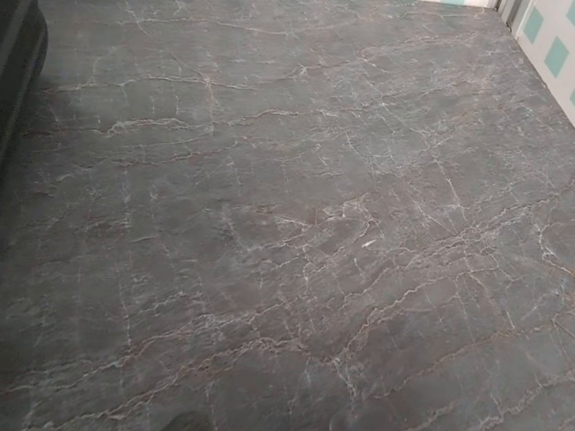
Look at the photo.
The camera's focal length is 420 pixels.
(1) Give the depth of the surface at (32,331) relative to the camera. Round it. Spell it out.
Solution: twenty-one centimetres
(2) For this image, is the surface at (161,303) less than 42 centimetres away from the camera? Reply YES or NO.
Solution: YES
(3) Pick the farther one: the surface at (207,155) or the surface at (98,243).
Solution: the surface at (207,155)
(4) Is the surface at (571,50) more remote from the camera than the surface at (140,208)? Reply YES or NO.
Solution: YES
(5) What depth does the camera see the surface at (297,68) at? Round it. Spell it out.
Solution: thirty-four centimetres
